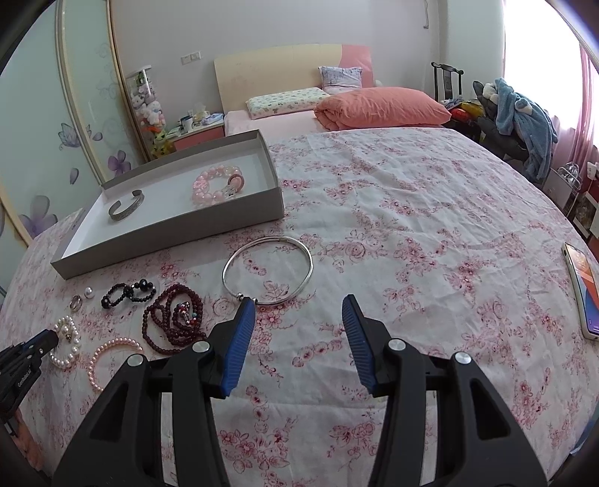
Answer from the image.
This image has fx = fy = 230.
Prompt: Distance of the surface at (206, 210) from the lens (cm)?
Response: 19.2 centimeters from the camera.

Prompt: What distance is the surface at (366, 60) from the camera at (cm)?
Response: Somewhere near 168.6 centimeters.

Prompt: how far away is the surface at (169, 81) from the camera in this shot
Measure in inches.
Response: Close to 57.2 inches.

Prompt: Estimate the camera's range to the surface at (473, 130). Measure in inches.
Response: It's roughly 60.8 inches from the lens.

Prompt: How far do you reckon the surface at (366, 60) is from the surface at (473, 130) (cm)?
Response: That's roughly 125.6 centimeters.

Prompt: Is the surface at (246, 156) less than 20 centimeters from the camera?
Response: no

